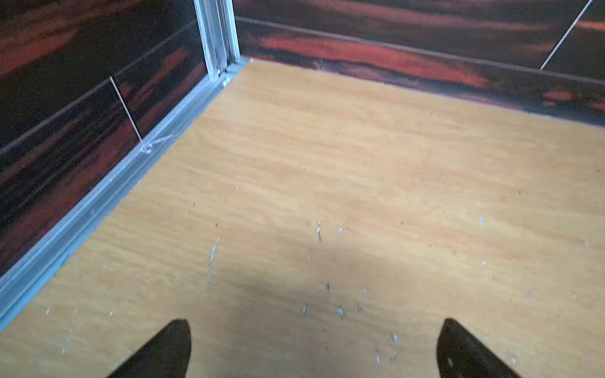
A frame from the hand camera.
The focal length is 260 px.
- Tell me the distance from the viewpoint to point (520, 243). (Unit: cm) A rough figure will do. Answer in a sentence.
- Seen from the camera, point (520, 243) lies at a depth of 22 centimeters.
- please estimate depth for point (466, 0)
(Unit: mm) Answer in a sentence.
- In this image, the depth of point (466, 0) is roughly 304 millimeters.
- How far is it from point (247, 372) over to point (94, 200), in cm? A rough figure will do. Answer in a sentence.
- The direct distance between point (247, 372) and point (94, 200) works out to 24 centimeters.
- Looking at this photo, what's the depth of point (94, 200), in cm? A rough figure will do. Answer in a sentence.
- From the lens, point (94, 200) is about 28 centimeters away.
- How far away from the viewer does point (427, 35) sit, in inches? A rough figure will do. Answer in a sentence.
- Point (427, 35) sits 13 inches from the camera.
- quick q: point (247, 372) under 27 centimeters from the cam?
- yes
